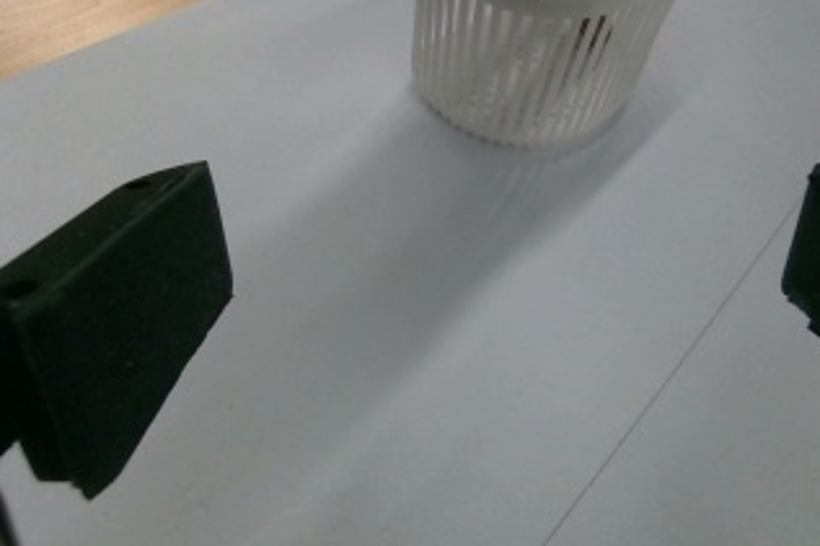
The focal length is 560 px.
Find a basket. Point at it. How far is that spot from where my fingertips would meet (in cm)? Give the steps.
Where the fingertips would meet: at (495, 211), depth ≈ 10.8 cm
Basket: at (528, 60), depth ≈ 22.2 cm
Forward = object depth - fingertip depth = 22.2 - 10.8 = 11.4 cm
Right of the fingertips ≈ 1.8 cm
Down from the fingertips ≈ -6.5 cm
Distance = √(forward² + right² + down²) = √(11.4² + 1.8² + (-6.5)²) = 13.2 cm
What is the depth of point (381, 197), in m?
0.248
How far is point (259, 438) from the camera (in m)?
0.187
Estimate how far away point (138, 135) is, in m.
0.247
